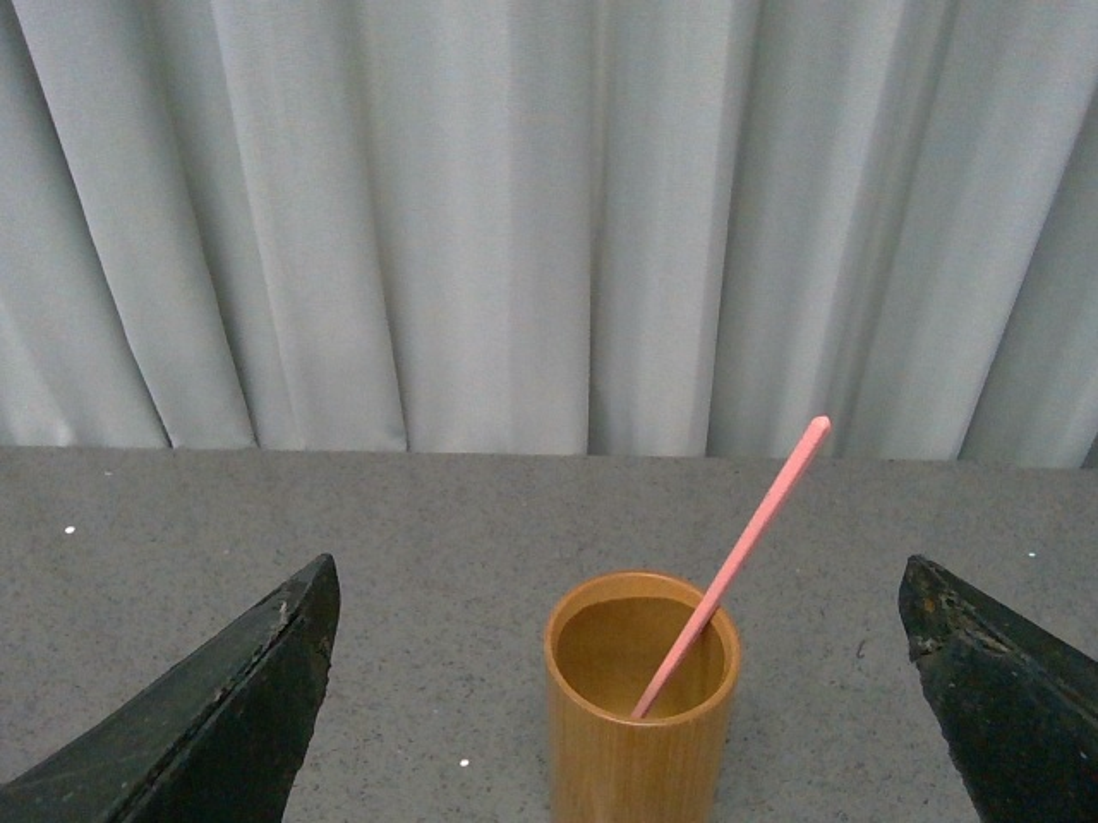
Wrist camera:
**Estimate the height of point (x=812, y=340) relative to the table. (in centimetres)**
~10.8 centimeters

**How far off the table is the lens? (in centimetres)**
~35.6 centimeters

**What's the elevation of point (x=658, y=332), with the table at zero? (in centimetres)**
~11.6 centimeters

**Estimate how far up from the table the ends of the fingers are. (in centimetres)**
~28.5 centimeters

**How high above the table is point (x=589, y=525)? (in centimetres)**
~0.0 centimeters

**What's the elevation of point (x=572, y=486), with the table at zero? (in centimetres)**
~0.0 centimeters

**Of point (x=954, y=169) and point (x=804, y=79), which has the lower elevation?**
Point (x=954, y=169)

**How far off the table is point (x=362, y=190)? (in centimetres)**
~23.6 centimeters

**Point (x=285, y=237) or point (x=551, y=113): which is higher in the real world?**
Point (x=551, y=113)

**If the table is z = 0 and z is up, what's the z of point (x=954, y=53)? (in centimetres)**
~33.1 centimeters

